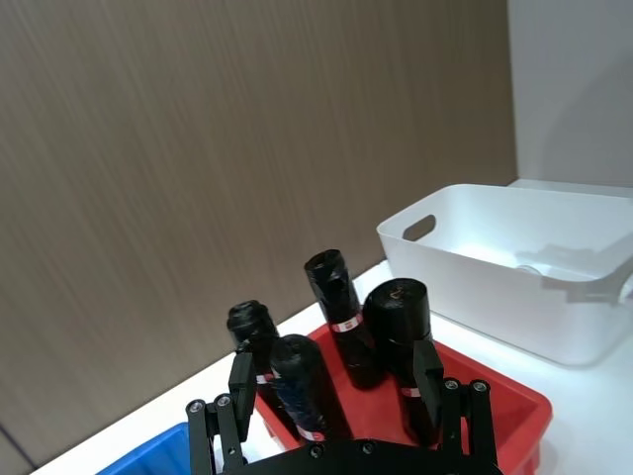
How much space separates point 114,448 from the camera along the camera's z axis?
0.460 m

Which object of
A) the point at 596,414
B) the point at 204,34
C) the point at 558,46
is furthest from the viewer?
the point at 558,46

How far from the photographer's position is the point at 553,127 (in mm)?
757

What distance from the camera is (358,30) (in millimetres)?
594

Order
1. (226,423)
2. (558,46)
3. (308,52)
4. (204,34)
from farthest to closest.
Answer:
(558,46) > (308,52) > (204,34) > (226,423)

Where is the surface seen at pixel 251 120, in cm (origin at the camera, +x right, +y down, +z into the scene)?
(-9.1, -15.2, 53.3)

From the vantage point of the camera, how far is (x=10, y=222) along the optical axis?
0.411 m

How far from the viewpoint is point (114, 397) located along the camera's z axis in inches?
19.57

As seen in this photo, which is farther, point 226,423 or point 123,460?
point 123,460

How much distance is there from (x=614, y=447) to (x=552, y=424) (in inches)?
1.76

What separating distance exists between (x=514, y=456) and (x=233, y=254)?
0.403m

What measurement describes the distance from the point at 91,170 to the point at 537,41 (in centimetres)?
78.4

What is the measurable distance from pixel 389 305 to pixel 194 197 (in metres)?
0.315

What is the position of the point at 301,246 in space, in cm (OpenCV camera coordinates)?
(-2.6, 2.4, 61.1)

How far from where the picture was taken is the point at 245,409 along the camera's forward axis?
15.9 cm

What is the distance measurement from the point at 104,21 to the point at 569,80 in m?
0.748

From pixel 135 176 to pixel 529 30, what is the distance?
29.31 inches

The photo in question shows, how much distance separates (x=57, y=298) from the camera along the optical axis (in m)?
0.445

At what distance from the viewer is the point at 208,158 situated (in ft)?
1.676

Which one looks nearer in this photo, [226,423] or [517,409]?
[226,423]

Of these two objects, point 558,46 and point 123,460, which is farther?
point 558,46

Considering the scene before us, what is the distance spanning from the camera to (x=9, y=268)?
0.417 m

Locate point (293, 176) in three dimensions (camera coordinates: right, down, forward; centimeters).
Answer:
(-3.7, -8.2, 58.1)
